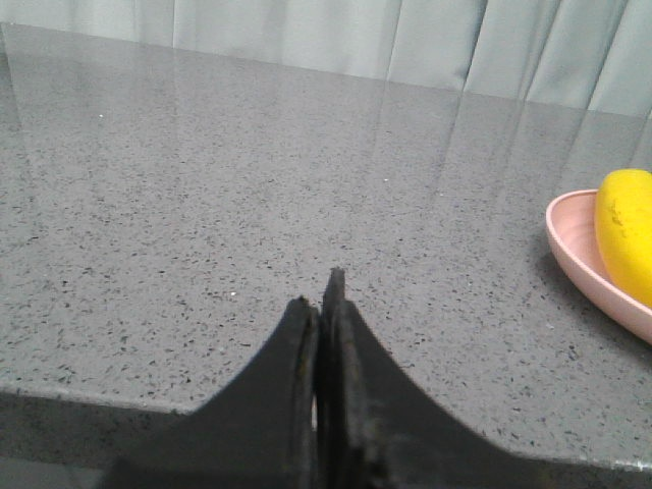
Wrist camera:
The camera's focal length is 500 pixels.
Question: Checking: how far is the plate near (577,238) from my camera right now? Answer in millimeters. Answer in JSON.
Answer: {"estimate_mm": 325}

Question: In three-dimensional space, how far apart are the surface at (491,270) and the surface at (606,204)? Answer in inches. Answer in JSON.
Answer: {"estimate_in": 3.4}

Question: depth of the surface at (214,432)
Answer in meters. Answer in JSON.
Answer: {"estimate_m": 0.064}

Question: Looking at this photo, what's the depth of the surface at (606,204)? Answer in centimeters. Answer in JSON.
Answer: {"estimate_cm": 31.0}

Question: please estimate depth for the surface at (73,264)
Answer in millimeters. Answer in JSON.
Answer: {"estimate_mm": 245}

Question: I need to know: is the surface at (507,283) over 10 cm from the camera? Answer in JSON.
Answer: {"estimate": true}

